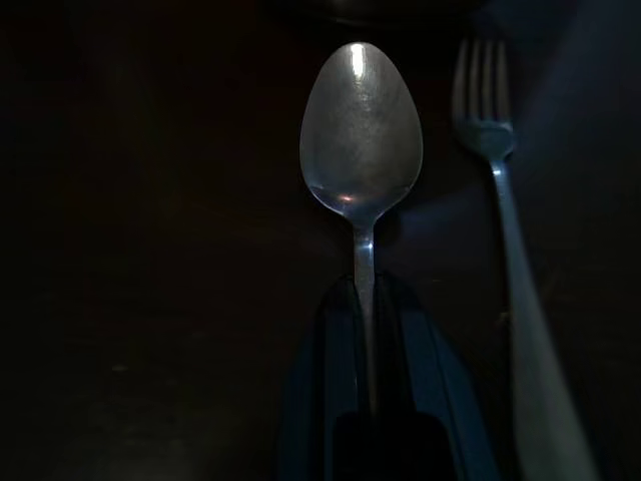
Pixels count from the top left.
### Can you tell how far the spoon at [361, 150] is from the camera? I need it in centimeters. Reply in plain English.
From the lens, the spoon at [361, 150] is about 11.6 centimeters away.

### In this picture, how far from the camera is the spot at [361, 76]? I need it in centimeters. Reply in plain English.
Looking through the camera, the spot at [361, 76] is about 12.2 centimeters away.

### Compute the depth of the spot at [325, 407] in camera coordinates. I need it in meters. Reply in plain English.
Seen from the camera, the spot at [325, 407] lies at a depth of 0.069 meters.

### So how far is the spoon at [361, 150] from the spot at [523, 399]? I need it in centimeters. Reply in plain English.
The actual distance between the spoon at [361, 150] and the spot at [523, 399] is close to 7.5 centimeters.

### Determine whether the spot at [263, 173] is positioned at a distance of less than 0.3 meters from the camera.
Yes.

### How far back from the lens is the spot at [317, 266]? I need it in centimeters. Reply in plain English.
The spot at [317, 266] is at a depth of 11.8 centimeters.

